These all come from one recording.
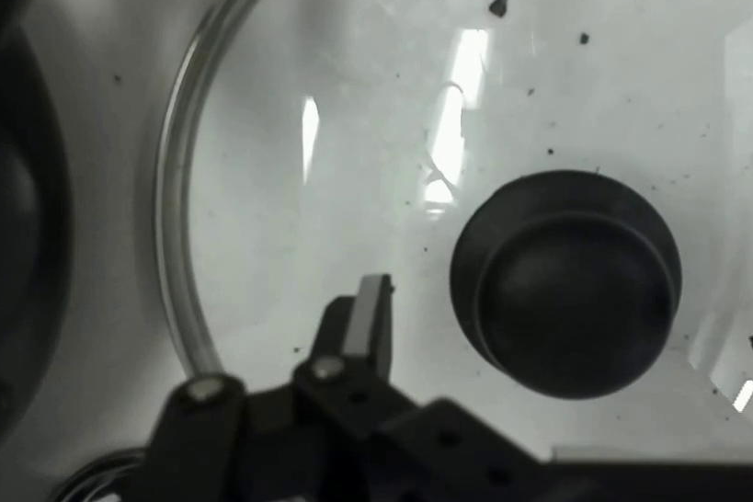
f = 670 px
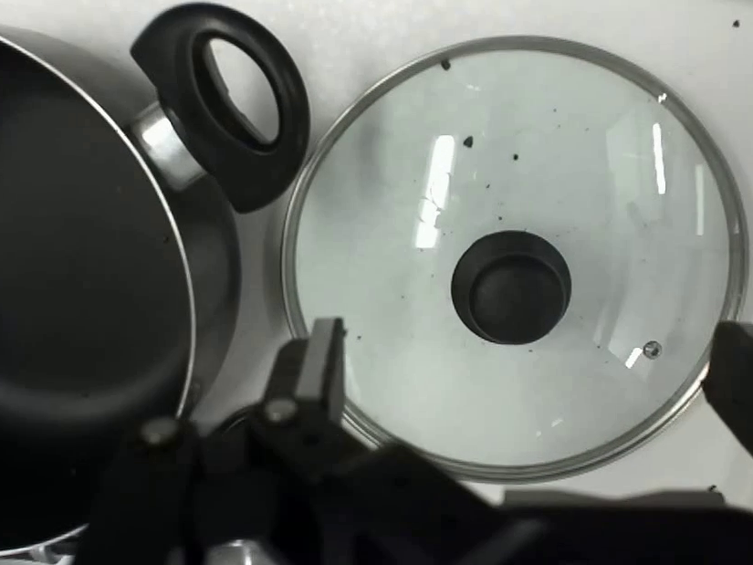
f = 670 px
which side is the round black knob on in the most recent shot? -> Right.
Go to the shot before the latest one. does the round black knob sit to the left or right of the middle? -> Right.
